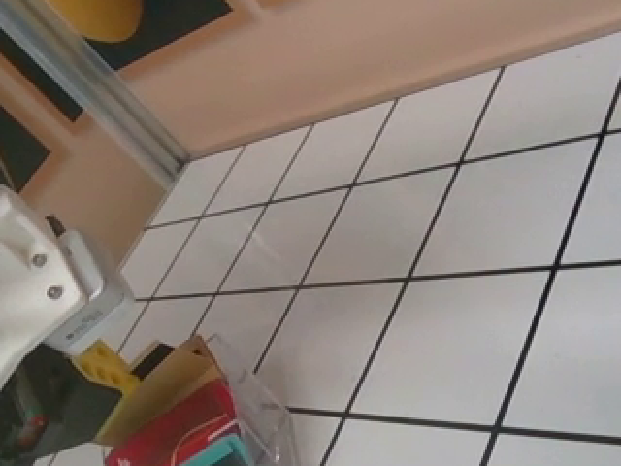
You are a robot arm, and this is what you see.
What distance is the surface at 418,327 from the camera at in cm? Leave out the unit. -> 45.0
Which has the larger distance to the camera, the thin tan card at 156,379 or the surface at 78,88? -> surface at 78,88
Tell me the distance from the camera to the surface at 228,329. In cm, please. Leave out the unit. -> 58.0
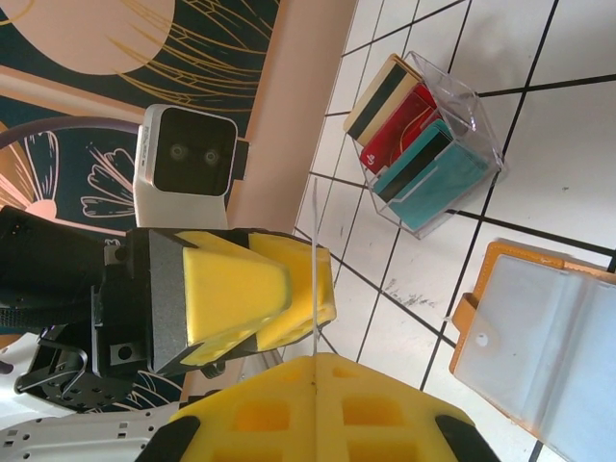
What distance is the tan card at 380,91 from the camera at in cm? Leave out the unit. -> 34.1
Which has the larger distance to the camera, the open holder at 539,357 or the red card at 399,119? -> red card
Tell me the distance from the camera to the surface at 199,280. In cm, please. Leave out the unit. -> 13.3
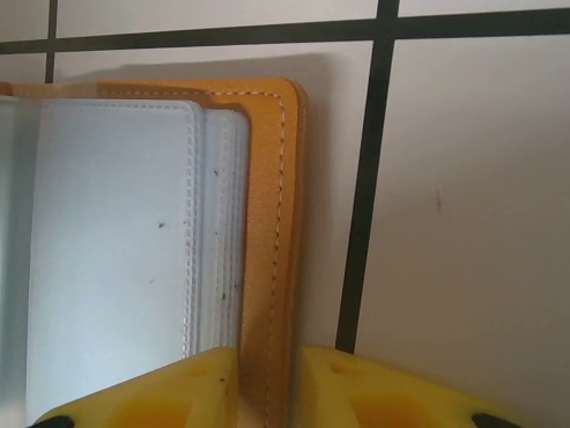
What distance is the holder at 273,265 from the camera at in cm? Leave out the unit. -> 9.1
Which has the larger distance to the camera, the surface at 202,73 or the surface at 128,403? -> surface at 202,73
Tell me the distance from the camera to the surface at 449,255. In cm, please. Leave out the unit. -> 8.1
